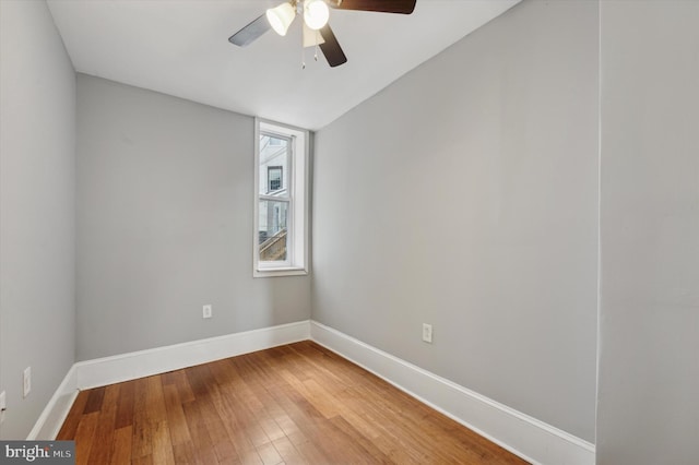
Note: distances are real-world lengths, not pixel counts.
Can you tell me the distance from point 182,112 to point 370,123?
171cm

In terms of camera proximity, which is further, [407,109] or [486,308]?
[407,109]

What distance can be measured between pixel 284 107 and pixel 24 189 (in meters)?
2.02

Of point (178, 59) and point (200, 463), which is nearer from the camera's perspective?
point (200, 463)

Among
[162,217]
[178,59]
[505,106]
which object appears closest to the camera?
[505,106]

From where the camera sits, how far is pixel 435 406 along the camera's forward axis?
6.66ft

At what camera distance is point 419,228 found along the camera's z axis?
2199 mm

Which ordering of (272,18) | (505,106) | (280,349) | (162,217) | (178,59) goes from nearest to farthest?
(272,18) < (505,106) < (178,59) < (162,217) < (280,349)

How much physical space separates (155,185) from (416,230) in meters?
2.25

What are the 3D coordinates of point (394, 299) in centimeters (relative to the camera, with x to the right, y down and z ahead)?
(36, 54, 241)

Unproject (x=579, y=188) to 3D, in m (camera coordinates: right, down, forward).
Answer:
(1.08, -0.21, 1.41)

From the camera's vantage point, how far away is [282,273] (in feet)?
10.8

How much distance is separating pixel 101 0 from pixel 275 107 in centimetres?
144

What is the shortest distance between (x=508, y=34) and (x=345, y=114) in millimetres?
1632

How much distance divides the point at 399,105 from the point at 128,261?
8.38 ft

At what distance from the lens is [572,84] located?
1439 mm

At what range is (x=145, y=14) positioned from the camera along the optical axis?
1.74 m

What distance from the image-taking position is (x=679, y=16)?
69 centimetres

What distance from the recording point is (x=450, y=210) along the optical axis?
1.98m

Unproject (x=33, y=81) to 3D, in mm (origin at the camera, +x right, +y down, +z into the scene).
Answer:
(-1571, -751, 1498)

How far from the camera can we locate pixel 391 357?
2416mm

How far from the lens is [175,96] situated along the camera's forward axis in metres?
2.71

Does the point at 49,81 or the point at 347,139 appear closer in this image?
the point at 49,81
